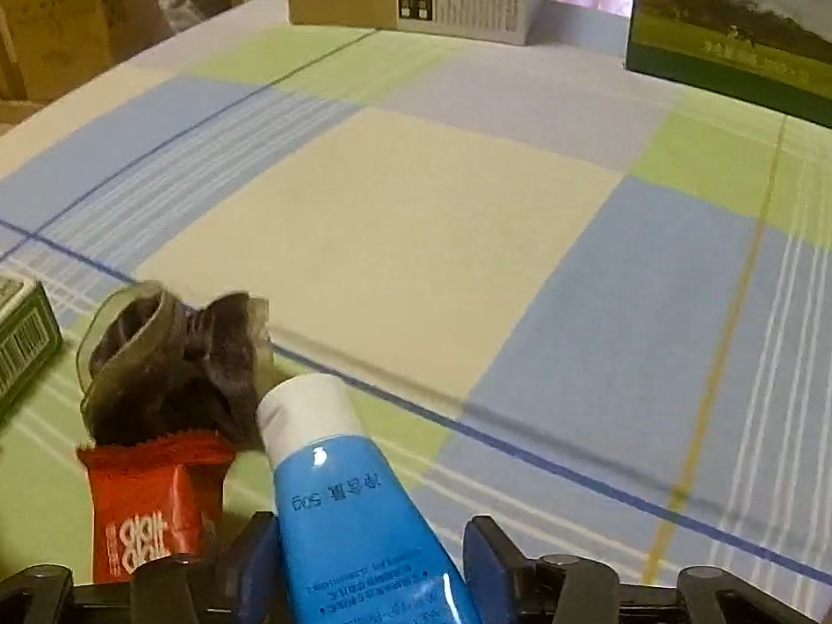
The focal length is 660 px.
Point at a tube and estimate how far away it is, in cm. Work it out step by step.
Pixel: (365, 539)
Opposite edges: (289, 605), (438, 538)
Span in the image = √((438 - 289)² + (605 - 538)²) = 163 px
Physical span ≈ 3.6 cm
Distance from the camera = focal length × physical span / span in the image = 660 × 3.6 / 163 = 14.6 cm
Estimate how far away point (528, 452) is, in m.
0.188
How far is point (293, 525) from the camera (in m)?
0.140
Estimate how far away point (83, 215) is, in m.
0.287
